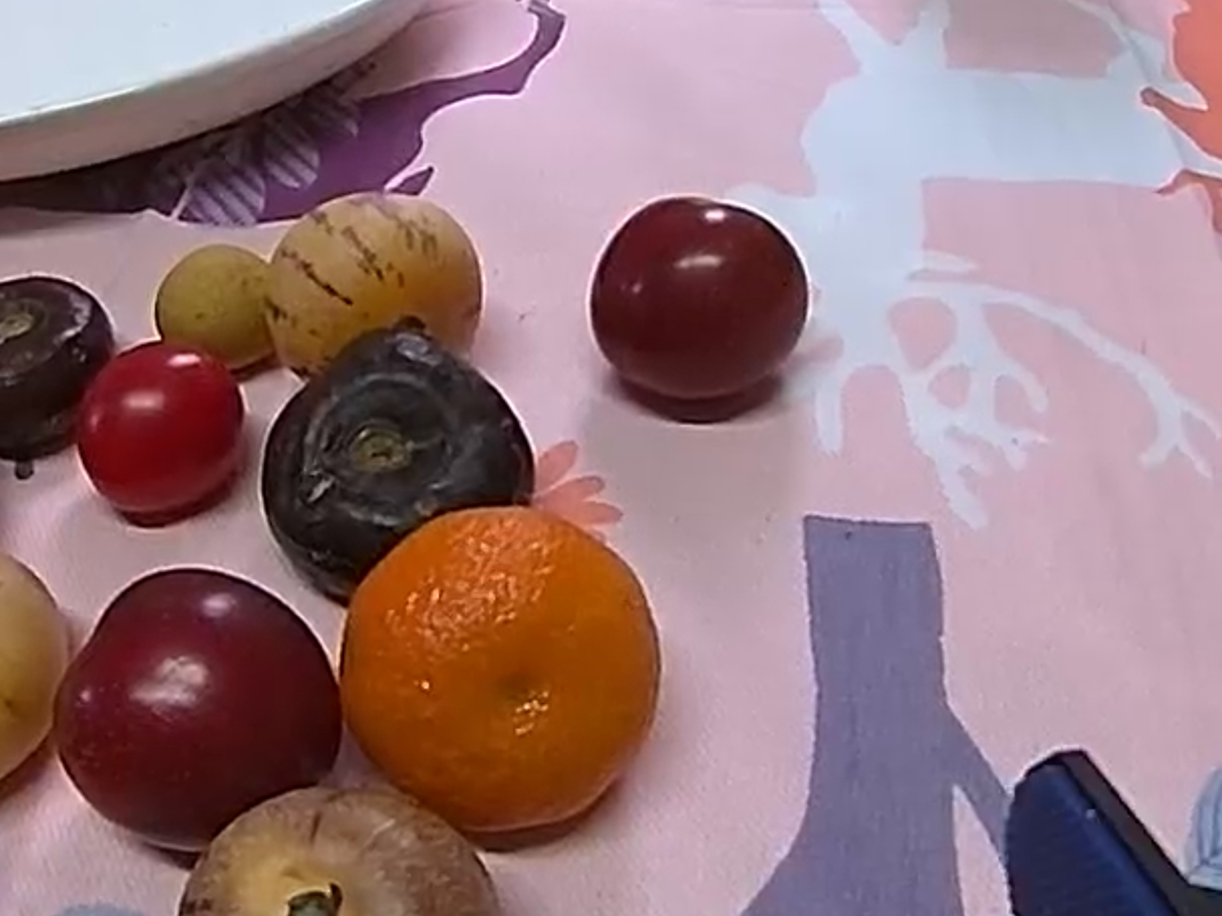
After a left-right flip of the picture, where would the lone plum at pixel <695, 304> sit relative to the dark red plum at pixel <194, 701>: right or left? left
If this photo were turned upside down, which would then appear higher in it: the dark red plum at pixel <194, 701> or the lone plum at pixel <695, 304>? the dark red plum
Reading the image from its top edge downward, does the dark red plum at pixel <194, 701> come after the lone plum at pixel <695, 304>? yes
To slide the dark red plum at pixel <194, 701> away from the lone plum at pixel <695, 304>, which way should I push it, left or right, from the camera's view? left
